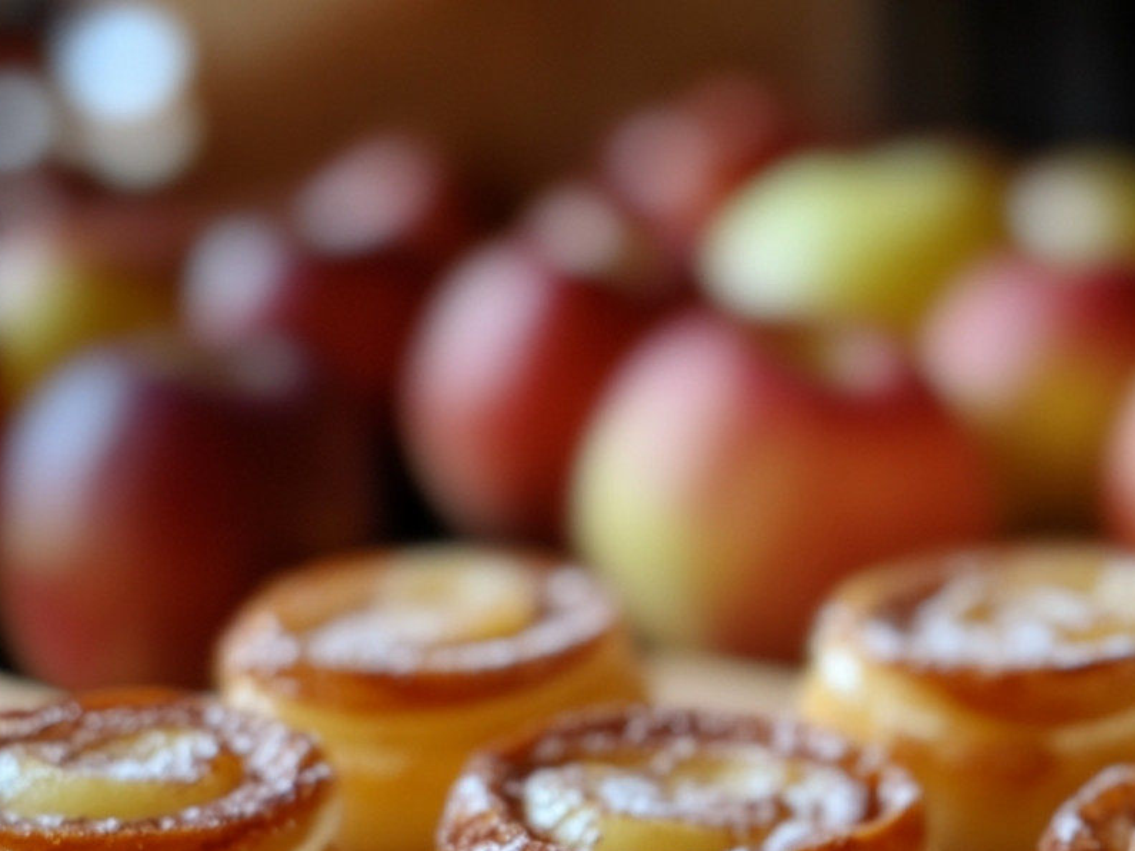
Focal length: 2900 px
Input: How wide is the red apple located at x=764, y=479 from the gripper's point of view? (Unit: centimeters) Leave out the unit.
Output: 7.7
Input: What's your best estimate of how long the green apple located at x=853, y=232 is? (Unit: centimeters) Leave out the unit.
Output: 7.2
Input: Distance of the red apple located at x=764, y=479 from the lens? (Unit: centimeters) Leave out the unit.
Output: 53.5
Input: Find the distance between the red apple located at x=764, y=479 and the green apple located at x=853, y=232. (Unit: centimeters) Leave out the unit.
Output: 14.6
Input: What distance separates the green apple located at x=853, y=232 from the camera? (Unit: centimeters) Leave out the unit.
Output: 66.2
